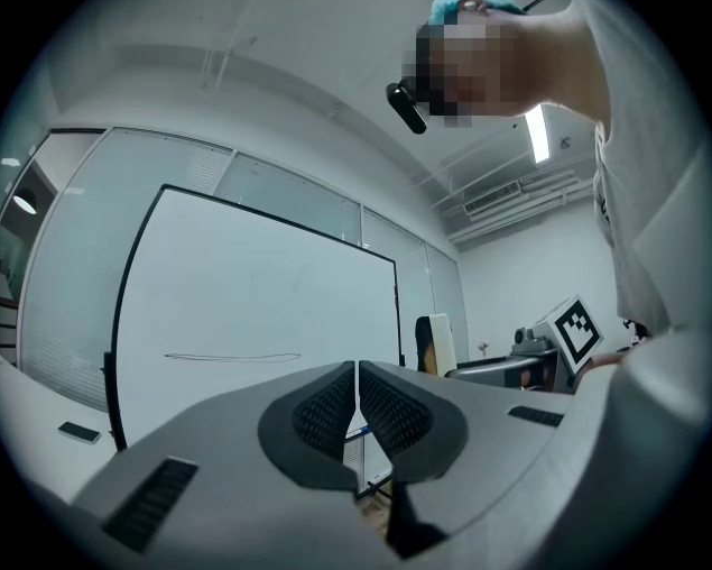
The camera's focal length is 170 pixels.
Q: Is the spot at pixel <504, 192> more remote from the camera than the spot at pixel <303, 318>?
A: yes
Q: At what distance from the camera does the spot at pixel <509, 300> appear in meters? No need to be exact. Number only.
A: 2.1
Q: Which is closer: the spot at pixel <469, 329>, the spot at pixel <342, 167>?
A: spot at pixel <342, 167>
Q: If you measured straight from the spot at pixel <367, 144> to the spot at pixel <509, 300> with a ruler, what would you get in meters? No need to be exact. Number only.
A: 3.1
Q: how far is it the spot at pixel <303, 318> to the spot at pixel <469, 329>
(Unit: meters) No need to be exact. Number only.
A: 2.8
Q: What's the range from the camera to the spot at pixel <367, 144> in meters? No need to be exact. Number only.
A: 1.8
